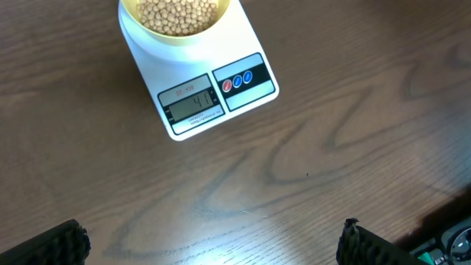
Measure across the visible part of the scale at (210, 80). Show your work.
Physical span: about 15.0 cm
Edges: (142, 75), (251, 26)
Apparent span = sqrt((251 - 142)^2 + (75 - 26)^2) = 120 px
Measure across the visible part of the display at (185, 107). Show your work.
Physical span: about 5.2 cm
Edges: (171, 114), (211, 97)
Apparent span = sqrt((211 - 171)^2 + (114 - 97)^2) = 43 px
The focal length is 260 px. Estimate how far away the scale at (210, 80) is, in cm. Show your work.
Depth = focal length * physical span / apparent span = 260 * 15.0 / 120 = 32.5 cm
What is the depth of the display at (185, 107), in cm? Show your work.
Depth = focal length * physical span / apparent span = 260 * 5.2 / 43 = 31.4 cm
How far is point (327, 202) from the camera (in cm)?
34.5
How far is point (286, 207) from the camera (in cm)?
33.9
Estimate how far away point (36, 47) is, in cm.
32.7
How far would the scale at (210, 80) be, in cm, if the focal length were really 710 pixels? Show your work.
Depth = focal length * physical span / apparent span = 710 * 15.0 / 120 = 88.8 cm
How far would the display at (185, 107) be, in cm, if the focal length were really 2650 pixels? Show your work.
Depth = focal length * physical span / apparent span = 2650 * 5.2 / 43 = 320.5 cm
